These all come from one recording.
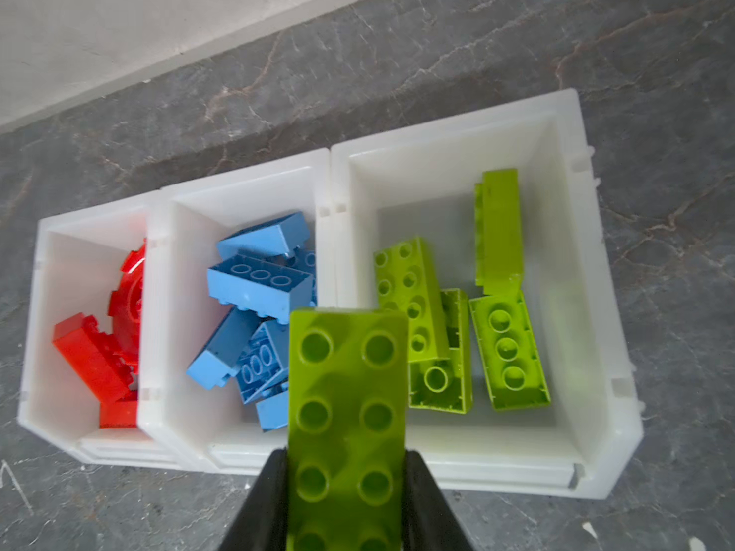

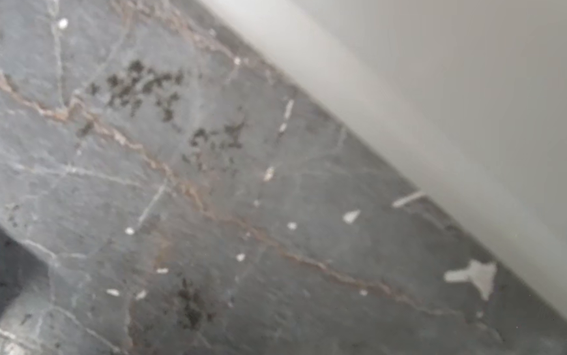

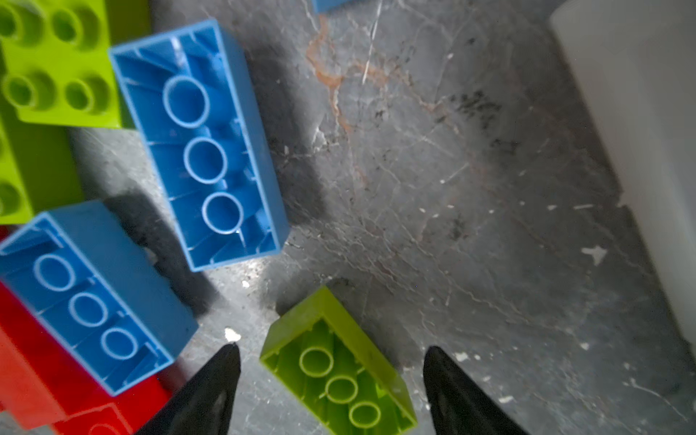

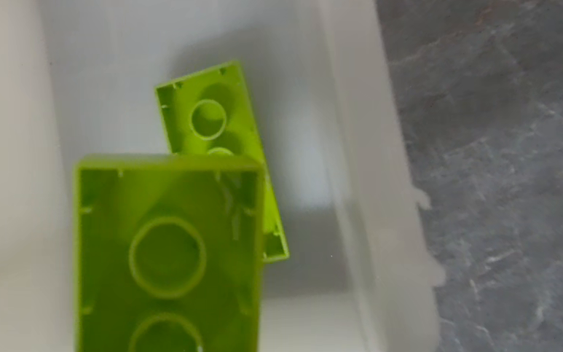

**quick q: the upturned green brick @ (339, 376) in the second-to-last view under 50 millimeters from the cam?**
nope

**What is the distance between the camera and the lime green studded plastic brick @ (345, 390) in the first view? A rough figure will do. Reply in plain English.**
Depth: 81 millimeters.

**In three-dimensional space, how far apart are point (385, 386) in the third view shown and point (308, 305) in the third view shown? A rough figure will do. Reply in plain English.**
Close to 43 millimeters.

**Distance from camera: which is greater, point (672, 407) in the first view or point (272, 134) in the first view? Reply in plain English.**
Point (272, 134) in the first view is further.

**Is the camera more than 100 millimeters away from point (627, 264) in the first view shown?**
yep

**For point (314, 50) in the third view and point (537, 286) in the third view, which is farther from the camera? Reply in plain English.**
That's point (537, 286) in the third view.

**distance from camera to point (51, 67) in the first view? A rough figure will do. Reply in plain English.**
I'd estimate 360 millimeters.

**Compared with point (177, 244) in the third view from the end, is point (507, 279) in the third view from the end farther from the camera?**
yep

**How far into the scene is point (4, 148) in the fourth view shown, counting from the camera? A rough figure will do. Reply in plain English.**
Roughly 137 millimeters.

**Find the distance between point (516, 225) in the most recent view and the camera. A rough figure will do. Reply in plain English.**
Roughly 181 millimeters from the viewpoint.

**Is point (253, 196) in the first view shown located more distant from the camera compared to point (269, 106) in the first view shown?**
nope

